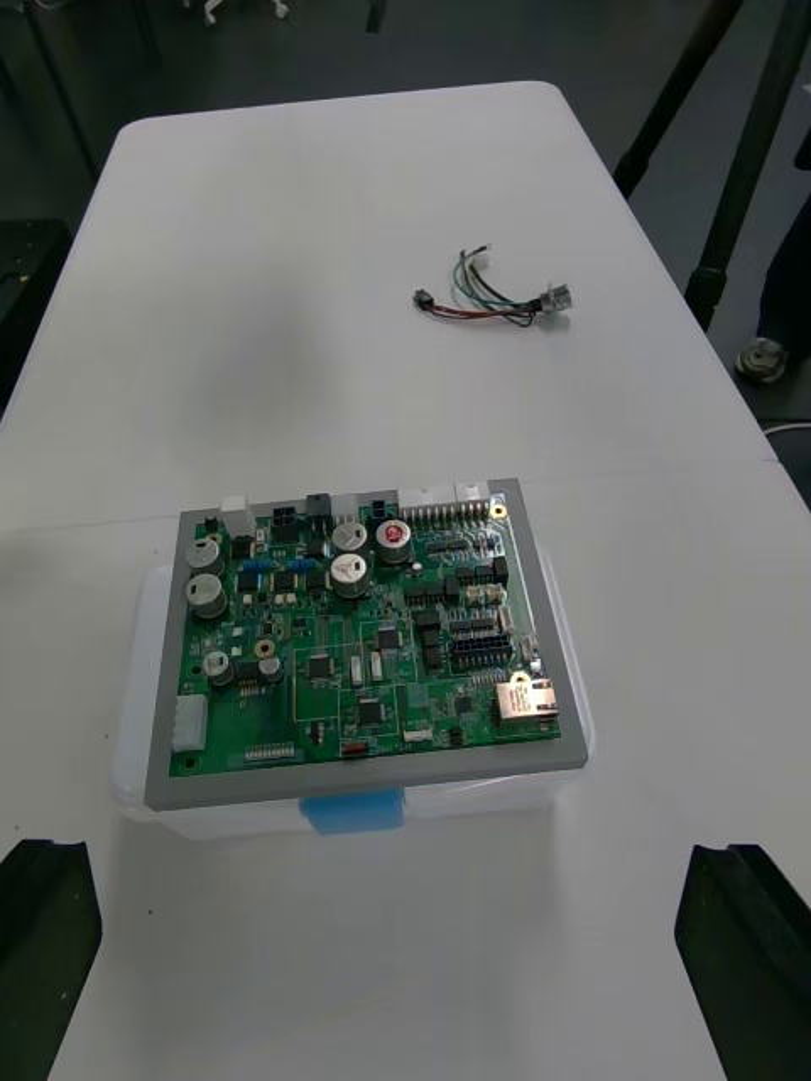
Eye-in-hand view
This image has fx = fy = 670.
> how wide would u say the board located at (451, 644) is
17.1 centimeters
